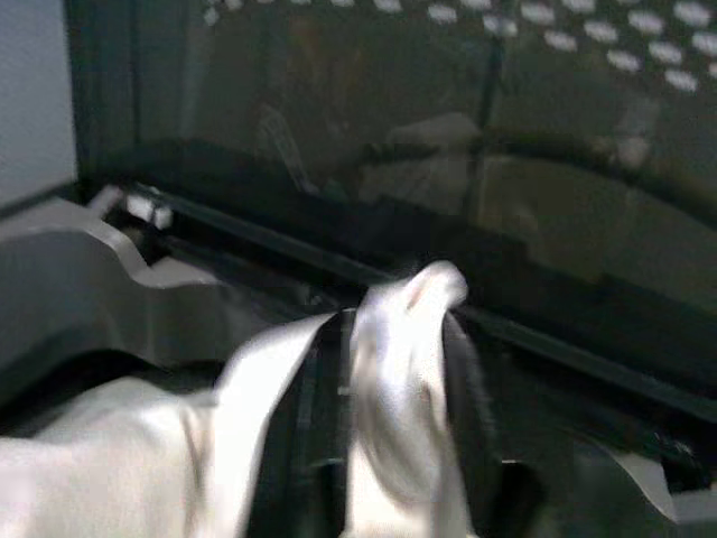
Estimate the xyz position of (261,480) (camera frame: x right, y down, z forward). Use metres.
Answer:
(-0.014, 0.031, 0.064)

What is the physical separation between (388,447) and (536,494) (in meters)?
0.039

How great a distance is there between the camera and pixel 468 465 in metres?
0.074

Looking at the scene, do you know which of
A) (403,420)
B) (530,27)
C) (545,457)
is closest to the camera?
(545,457)

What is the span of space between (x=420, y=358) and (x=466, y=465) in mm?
26

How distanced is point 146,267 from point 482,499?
0.308 m

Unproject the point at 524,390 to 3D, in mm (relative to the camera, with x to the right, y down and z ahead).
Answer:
(29, 22, 80)

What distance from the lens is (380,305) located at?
0.352ft

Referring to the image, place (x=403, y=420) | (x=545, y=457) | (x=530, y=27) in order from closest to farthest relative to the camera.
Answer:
1. (x=545, y=457)
2. (x=403, y=420)
3. (x=530, y=27)

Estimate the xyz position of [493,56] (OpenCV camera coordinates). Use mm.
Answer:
(63, -98, 213)

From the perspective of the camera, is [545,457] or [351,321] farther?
[351,321]

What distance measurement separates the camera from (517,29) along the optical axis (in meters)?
0.205

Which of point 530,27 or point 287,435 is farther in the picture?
point 530,27

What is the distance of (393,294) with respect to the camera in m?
0.108

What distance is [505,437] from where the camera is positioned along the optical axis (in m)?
0.070

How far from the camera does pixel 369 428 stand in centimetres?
10.0

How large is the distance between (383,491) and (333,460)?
0.035m

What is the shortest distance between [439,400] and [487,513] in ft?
0.082

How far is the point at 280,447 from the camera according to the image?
69 mm

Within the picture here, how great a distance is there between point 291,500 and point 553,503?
0.036 m

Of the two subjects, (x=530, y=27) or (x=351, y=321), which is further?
(x=530, y=27)

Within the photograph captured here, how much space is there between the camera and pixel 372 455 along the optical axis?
0.099m

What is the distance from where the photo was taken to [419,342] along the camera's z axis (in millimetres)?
97
